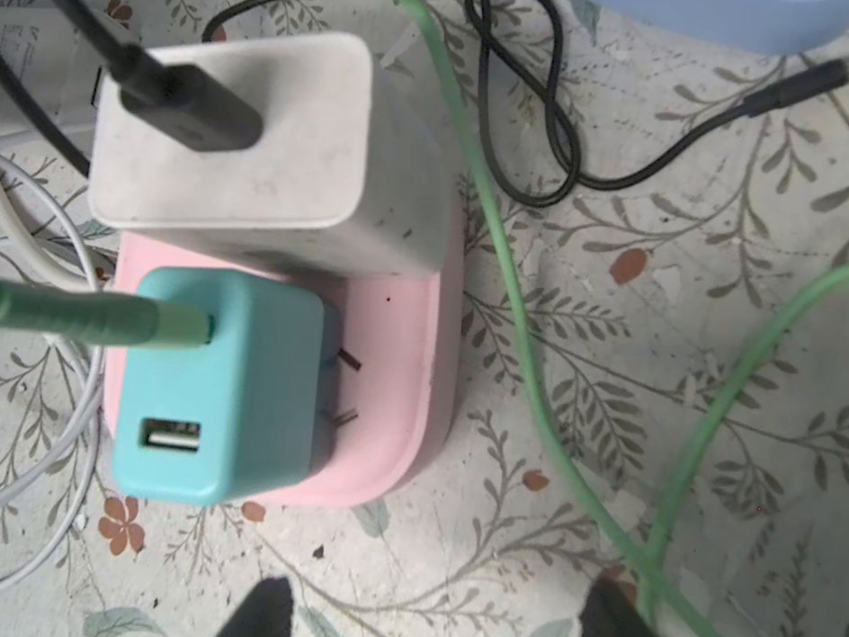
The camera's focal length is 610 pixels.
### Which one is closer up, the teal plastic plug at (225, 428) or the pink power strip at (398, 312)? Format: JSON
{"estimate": "teal plastic plug"}

